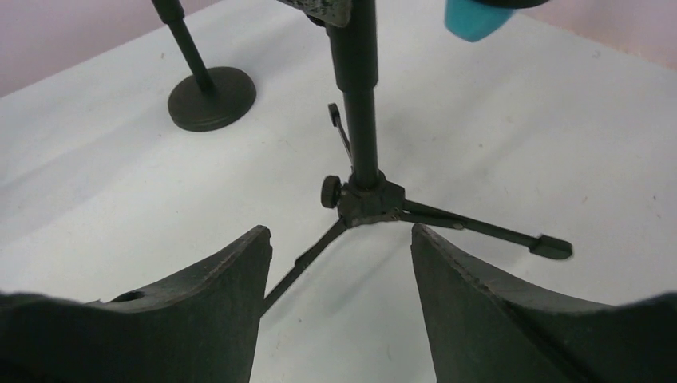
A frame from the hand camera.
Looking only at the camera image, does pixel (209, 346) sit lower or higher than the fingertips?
lower
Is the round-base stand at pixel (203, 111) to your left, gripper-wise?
yes
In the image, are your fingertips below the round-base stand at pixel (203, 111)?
yes
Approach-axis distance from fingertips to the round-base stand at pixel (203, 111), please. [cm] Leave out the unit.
25.1
